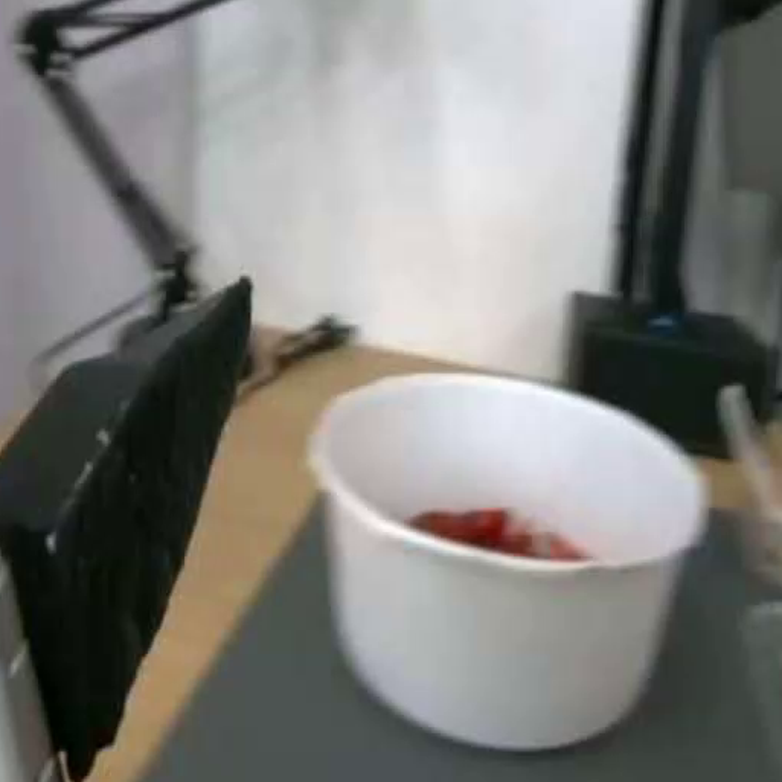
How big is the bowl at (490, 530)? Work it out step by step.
Real size ≈ 22.1 cm
Edge pixels: (419, 728), (543, 384)
Apparent size = √((543 − 419)² + (728 − 384)²) = 366 px
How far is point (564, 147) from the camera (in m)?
0.881
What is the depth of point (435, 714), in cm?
38.7
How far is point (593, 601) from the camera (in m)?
0.362
